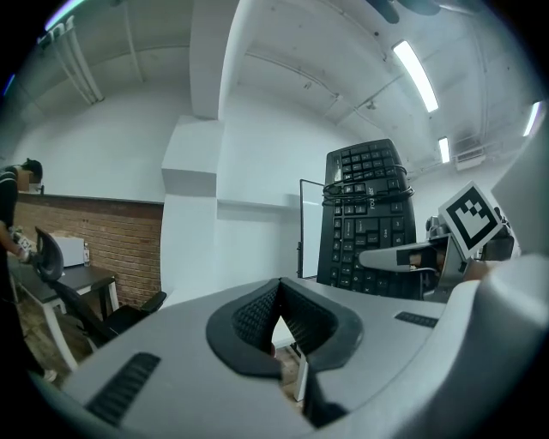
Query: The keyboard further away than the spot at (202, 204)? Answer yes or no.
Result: No
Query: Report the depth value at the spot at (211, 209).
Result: 37.6 inches
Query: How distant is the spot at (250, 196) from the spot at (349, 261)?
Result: 40.5 inches
